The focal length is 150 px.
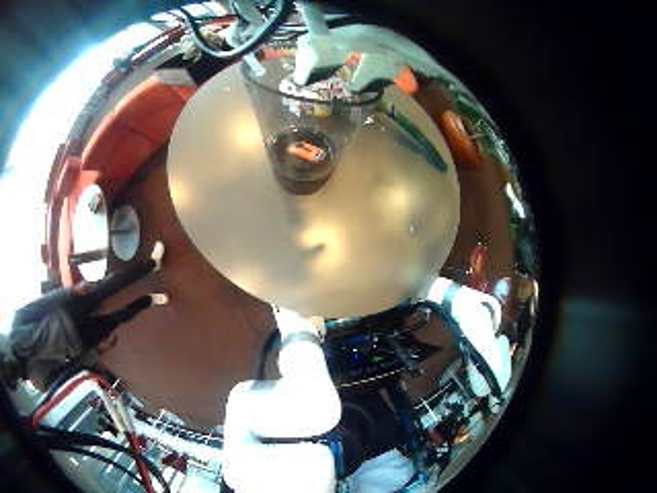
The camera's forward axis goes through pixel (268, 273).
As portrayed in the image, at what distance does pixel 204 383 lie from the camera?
155.4cm

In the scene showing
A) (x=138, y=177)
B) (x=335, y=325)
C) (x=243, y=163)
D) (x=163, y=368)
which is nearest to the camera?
(x=243, y=163)

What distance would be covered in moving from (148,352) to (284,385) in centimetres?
230.8

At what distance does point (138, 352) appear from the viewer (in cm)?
164.9

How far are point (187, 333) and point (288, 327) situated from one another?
144.0cm

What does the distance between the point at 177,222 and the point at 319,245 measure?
1293mm

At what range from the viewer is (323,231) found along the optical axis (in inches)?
12.27

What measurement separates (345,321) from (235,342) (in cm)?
116.2

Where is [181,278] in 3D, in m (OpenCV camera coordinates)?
(-0.763, 0.043, 1.282)

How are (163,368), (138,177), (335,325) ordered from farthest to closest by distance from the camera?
1. (163,368)
2. (138,177)
3. (335,325)

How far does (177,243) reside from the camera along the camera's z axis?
1.221 m

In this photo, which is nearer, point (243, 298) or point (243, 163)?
point (243, 163)

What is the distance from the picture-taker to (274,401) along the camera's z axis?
17.1 centimetres

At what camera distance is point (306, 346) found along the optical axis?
27.1cm

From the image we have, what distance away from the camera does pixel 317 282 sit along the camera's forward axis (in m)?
0.338

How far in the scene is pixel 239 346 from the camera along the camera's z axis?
1.346 meters

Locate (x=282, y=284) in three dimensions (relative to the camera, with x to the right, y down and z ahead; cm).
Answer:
(3.7, 2.5, 35.0)

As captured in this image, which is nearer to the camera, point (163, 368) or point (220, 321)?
point (220, 321)

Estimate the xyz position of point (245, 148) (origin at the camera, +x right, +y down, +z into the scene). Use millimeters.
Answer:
(-48, -285, 288)

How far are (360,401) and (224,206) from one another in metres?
0.633

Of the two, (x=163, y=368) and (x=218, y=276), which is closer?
(x=218, y=276)

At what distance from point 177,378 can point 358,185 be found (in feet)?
8.283

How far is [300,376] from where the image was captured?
0.679ft
